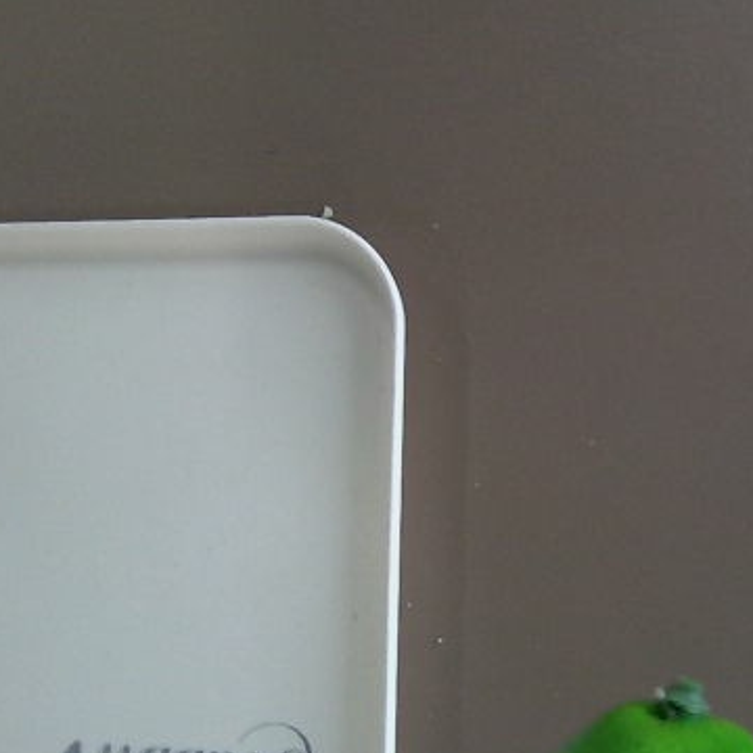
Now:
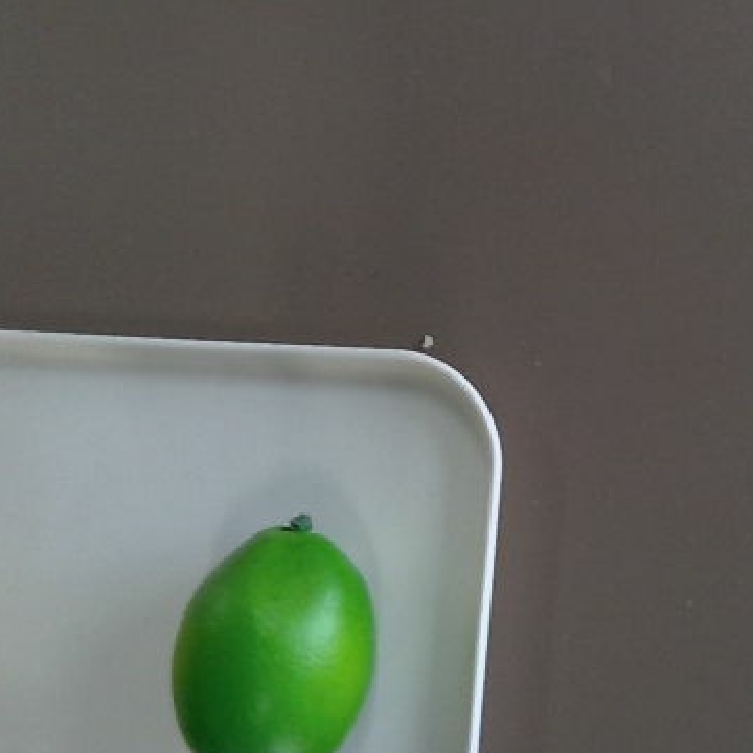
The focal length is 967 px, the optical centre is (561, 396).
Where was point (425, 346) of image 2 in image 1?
[325, 215]
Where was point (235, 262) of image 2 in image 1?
[134, 146]
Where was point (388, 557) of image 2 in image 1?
[300, 421]
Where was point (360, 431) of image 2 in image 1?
[267, 302]
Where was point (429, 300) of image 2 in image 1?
[327, 169]
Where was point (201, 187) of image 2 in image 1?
[96, 75]
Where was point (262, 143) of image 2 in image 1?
[154, 27]
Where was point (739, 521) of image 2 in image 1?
[635, 360]
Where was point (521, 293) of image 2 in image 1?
[416, 157]
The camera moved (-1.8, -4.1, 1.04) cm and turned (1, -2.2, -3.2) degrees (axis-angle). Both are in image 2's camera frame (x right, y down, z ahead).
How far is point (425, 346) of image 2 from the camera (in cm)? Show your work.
Match in image 1: (325, 215)
Lens distortion: small
Corrected for the turn = (325, 215) rotated by (-1, 2.2, 3.2) degrees = (375, 222)
Disparity in y = 222 − 346 = -124 px
Pixels from centre = 222 − 396 = -174 px
Depth = (focal length × move down − pixels from centre × move ahead) / disparity = (967 × (-4.1) − (-174) × 1.04) / (-124) = (-3964.7 − (-180.96)) / (-124) = -3783.74 / (-124) = 30.5 cm
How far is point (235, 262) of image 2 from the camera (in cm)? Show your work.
Match in image 1: (134, 146)
Lens distortion: small
Corrected for the turn = (134, 146) rotated by (-1, 2.2, 3.2) degrees = (193, 146)
Disparity in y = 146 − 262 = -116 px
Pixels from centre = 146 − 396 = -250 px
Depth = (focal length × move down − pixels from centre × move ahead) / disparity = (967 × (-4.1) − (-250) × 1.04) / (-116) = (-3964.7 − (-260)) / (-116) = -3704.7 / (-116) = 31.9 cm
